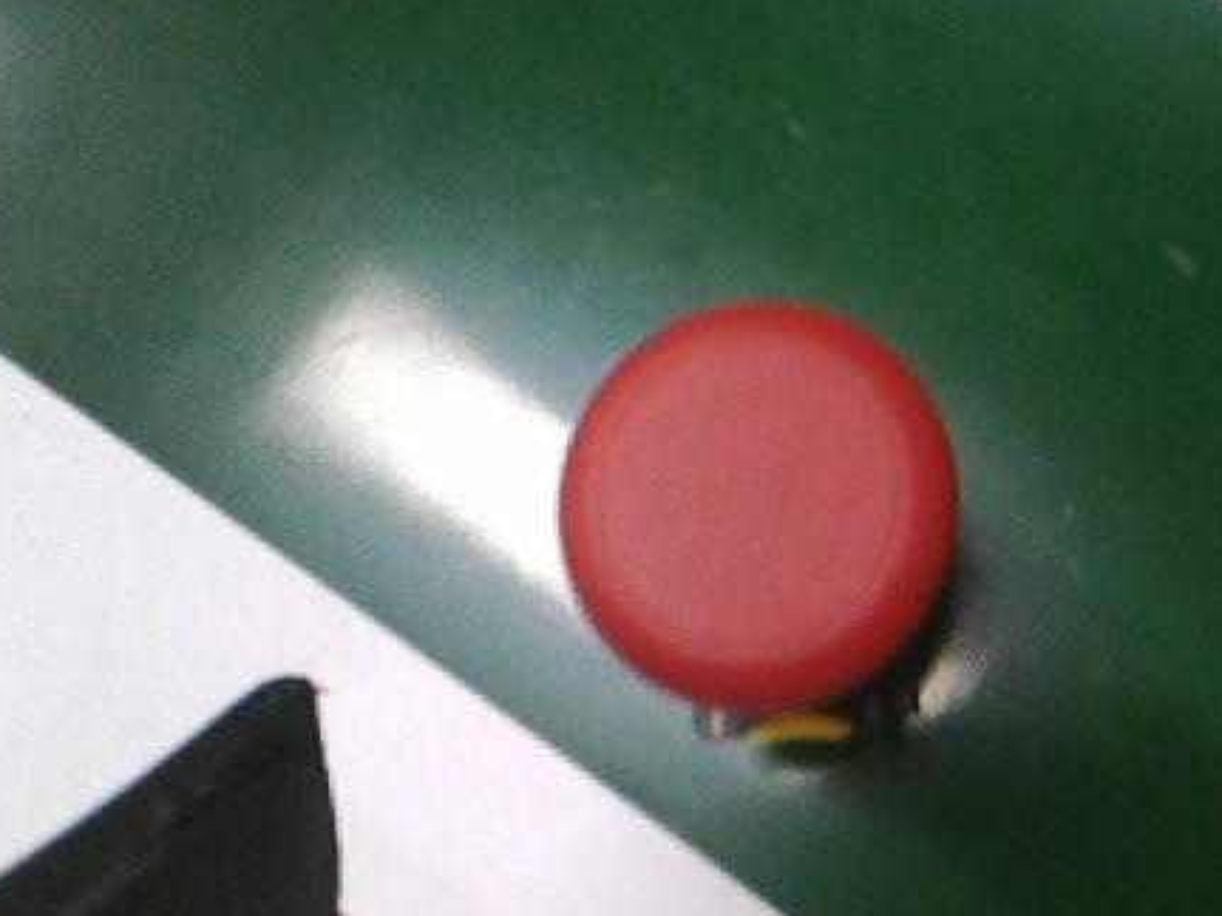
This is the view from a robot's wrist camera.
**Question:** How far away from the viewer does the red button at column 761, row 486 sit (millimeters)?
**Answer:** 136 millimeters

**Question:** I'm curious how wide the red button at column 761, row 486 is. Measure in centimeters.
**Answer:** 3.9 centimeters

